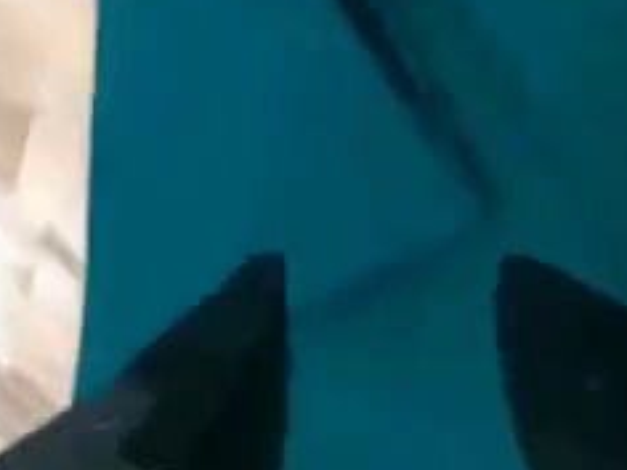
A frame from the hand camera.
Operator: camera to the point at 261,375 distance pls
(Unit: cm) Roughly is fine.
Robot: ~8 cm.
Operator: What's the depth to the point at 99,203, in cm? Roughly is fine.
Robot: ~19 cm.
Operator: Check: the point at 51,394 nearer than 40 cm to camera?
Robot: Yes.
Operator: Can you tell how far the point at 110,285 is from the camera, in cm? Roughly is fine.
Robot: ~19 cm.
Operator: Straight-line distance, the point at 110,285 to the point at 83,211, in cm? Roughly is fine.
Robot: ~2 cm.
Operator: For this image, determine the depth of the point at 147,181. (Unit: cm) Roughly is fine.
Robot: ~18 cm.
